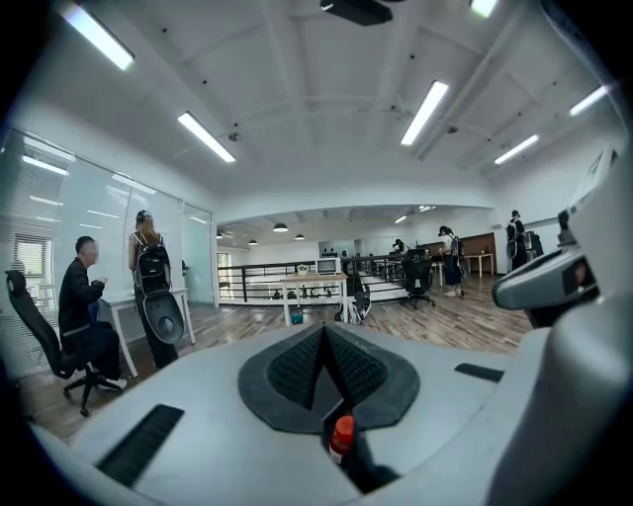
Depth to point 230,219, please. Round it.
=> About 3.3 metres from the camera.
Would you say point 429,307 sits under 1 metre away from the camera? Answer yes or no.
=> no
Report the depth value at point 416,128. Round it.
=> About 1.6 metres from the camera.
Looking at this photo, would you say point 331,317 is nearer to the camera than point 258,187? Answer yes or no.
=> yes
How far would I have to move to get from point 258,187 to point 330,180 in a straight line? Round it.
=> They're about 1.7 metres apart.
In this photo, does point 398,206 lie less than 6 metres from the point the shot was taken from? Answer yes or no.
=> yes
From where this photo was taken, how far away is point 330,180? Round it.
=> The camera is 3.2 metres from point 330,180.
